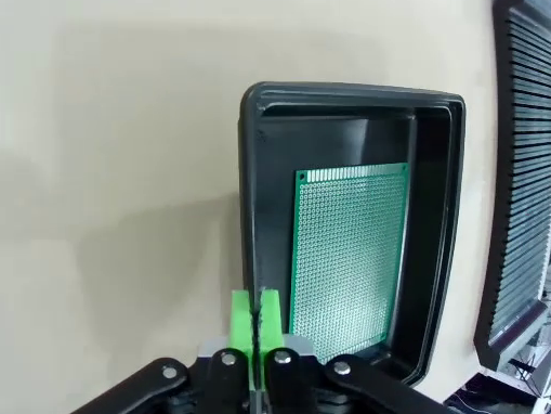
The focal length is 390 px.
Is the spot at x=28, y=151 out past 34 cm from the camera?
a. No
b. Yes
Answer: a
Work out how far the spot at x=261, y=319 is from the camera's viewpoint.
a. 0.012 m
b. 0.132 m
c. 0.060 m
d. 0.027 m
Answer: b
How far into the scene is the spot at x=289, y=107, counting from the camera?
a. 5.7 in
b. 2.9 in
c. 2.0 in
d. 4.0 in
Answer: a
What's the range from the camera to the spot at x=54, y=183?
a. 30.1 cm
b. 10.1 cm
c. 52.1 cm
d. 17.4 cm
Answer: d
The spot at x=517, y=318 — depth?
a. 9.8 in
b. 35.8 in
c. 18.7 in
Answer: c
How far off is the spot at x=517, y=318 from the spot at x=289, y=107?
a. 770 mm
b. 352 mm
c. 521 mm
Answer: c
